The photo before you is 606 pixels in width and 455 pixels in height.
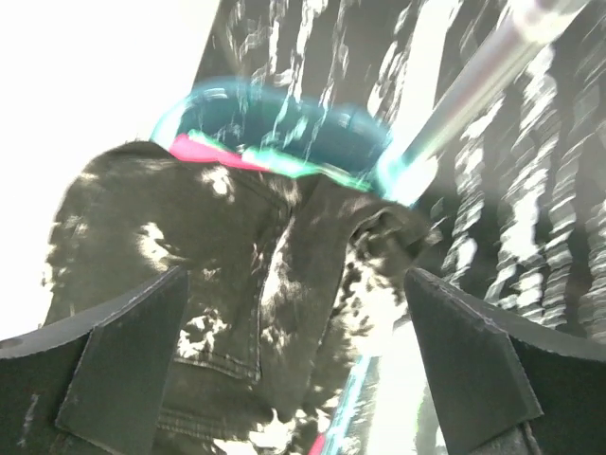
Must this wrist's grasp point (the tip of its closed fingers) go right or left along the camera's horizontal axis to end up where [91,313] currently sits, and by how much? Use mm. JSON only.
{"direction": "left", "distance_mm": 54}

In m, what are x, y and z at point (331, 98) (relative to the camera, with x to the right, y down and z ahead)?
(0.032, -0.152, 0.421)

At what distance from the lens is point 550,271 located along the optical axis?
371 millimetres

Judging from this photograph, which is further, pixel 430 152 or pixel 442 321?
pixel 430 152

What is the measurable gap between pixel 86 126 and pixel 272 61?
22.4 cm

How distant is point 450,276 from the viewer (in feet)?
1.246

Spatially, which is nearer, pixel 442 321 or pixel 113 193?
pixel 442 321

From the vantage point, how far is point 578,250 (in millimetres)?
371

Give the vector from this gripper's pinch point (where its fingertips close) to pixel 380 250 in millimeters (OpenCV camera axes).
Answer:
(52, -6, 95)

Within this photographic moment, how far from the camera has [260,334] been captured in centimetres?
28.2

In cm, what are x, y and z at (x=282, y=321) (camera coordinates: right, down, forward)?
(-1.6, 6.7, 27.2)

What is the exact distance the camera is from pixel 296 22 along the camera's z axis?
0.441 metres

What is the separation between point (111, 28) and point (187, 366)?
0.372m

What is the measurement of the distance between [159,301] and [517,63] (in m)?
0.190

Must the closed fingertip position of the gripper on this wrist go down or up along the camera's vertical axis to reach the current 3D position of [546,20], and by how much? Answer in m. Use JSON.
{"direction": "up", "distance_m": 0.103}

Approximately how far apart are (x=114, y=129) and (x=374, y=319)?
38.9 centimetres

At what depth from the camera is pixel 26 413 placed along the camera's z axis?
0.062 m

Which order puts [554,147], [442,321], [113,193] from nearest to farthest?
1. [442,321]
2. [113,193]
3. [554,147]

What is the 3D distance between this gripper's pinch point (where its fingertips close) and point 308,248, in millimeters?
101

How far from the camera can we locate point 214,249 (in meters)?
0.267

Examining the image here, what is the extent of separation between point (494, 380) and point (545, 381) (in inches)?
0.74

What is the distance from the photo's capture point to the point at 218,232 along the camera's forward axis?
0.865ft

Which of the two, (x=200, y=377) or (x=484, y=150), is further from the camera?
(x=484, y=150)

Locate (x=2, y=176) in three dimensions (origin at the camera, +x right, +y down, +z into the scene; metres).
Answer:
(-0.272, -0.049, 0.328)

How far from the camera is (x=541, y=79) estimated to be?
40.2cm

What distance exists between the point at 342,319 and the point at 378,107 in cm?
25.8

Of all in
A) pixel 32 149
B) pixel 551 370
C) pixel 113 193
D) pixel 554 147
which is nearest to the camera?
pixel 551 370
